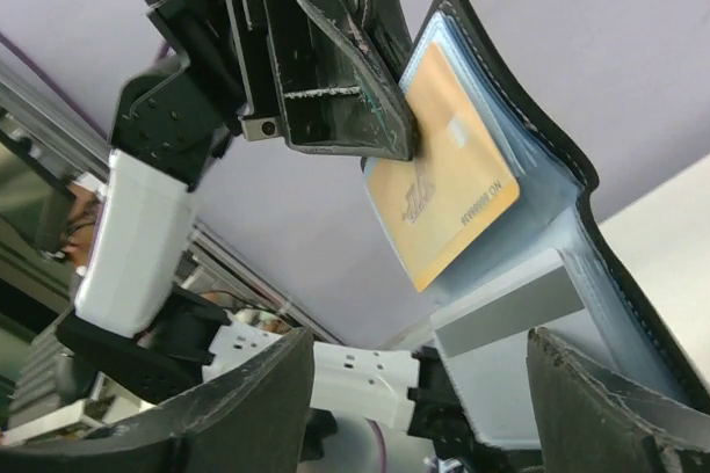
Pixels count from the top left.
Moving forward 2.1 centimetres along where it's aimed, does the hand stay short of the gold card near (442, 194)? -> Yes
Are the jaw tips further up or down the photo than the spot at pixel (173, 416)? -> Up
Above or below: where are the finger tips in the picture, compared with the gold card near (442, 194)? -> Below
